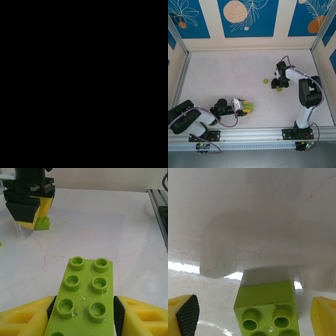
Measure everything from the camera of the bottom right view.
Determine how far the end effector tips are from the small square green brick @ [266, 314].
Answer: 1.0 cm.
